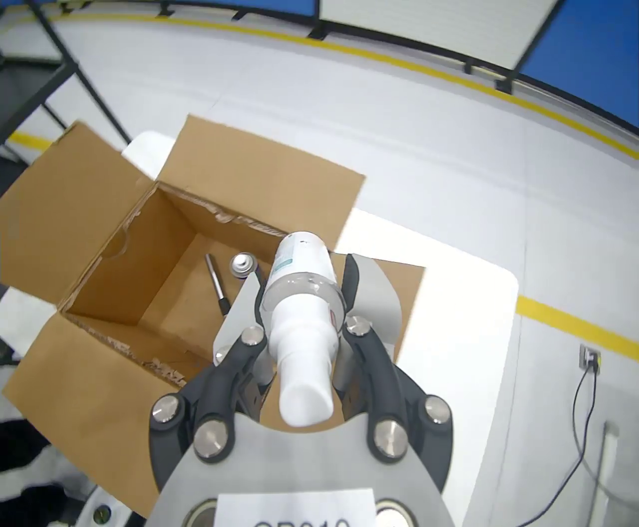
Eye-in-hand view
Question: Tell me how far into the scene the point at (129,226) sits, measured from the camera. Roughly is fine.
Answer: 362 millimetres

Question: Which of the point at (212,431) and the white spray bottle at pixel (301,330) is the camera farther from?
Answer: the white spray bottle at pixel (301,330)

Question: What's the distance to the point at (157,201) from the camera position? Roughly is fine.
Answer: 391 millimetres

Question: I need the actual distance from the white spray bottle at pixel (301,330) to the point at (129,226), not the on-screen one. Roughly is fine.
Answer: 401 millimetres

Question: From the camera, how far is the point at (400,493)? Roughly is fine.
Answer: 48 millimetres

Question: At what distance from the camera does the point at (488,191) appear? Roughly is fine.
Answer: 1304 millimetres

Question: Report the depth value at the point at (375,185). Roughly is fine.
Answer: 1304 millimetres

Question: Say the depth of the point at (567,258). Roughly is fine.
Answer: 1156 millimetres

